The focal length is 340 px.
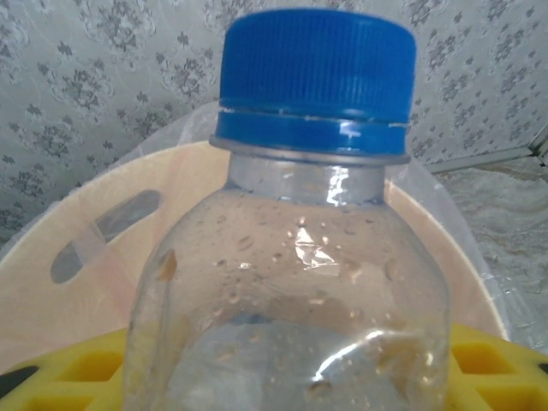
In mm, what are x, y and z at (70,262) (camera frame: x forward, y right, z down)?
(213, -133, 36)

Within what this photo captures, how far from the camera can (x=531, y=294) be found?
50.3 centimetres

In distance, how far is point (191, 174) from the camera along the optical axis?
24.5 centimetres

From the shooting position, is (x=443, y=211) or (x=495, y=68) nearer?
(x=443, y=211)

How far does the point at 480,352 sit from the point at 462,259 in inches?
5.36

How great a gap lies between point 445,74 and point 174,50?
392 mm

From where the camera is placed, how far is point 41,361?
0.217ft

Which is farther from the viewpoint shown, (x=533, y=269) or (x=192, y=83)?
(x=533, y=269)

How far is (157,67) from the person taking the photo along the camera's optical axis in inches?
14.63

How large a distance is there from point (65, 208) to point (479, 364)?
21.1 centimetres

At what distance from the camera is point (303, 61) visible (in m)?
0.06

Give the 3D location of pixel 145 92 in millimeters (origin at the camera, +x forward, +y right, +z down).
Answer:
(391, -156, -133)

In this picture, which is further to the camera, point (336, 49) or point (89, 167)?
point (89, 167)

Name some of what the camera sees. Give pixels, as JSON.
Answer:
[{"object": "clear blue-capped bottle", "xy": [291, 282]}]

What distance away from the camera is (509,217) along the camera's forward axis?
0.59 m

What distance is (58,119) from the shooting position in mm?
387

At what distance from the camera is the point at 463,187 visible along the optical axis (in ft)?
2.05

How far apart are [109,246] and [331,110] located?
8.69 inches
